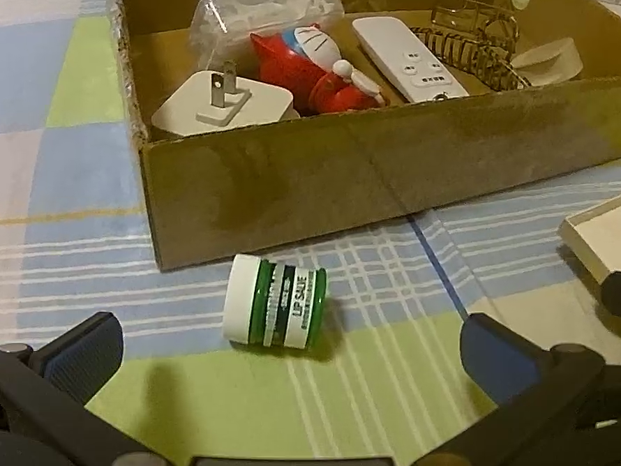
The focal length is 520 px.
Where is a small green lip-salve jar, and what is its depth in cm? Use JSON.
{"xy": [273, 303], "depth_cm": 16.7}
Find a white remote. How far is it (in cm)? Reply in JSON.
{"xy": [386, 38], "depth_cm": 32.5}
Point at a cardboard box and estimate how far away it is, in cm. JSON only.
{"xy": [258, 186], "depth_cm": 18.7}
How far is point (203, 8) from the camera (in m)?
0.264
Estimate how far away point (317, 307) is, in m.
0.168
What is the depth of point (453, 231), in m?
0.232
